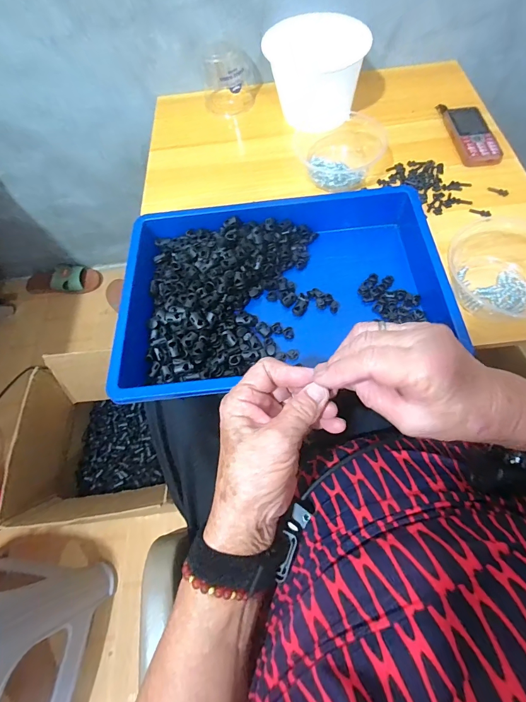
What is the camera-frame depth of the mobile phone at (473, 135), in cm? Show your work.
Edges: (437, 107), (500, 162)
Physical size parallel to the image plane ≈ 13.8 cm
Size in pixels = √((500 − 437)² + (162 − 107)²) = 84 px
Focal length ≈ 350 px
Distance = focal length × physical size ÷ size in pixels = 350 × 13.8 ÷ 84 = 57.5 cm
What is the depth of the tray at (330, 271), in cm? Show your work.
Edges: (106, 381), (470, 338)
Physical size parallel to the image plane ≈ 45.8 cm
Size in pixels = √((470 − 106)² + (381 − 338)²) = 367 px
Distance = focal length × physical size ÷ size in pixels = 350 × 45.8 ÷ 367 = 43.7 cm
